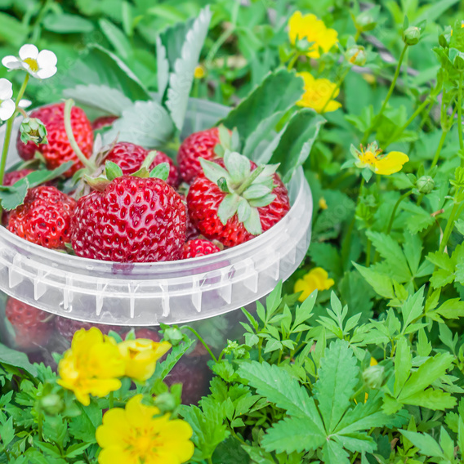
<question>Is the strawberry at (130, 221)'s width under 0.62 in?</question>
<answer>No.</answer>
<question>How far off is the pile of strawberries at (144, 198) from whoever took this picture?</question>
<answer>11.0 in.</answer>
<question>What is the longest measurement of the pile of strawberries at (144, 198)?</question>
<answer>3.9 in.</answer>
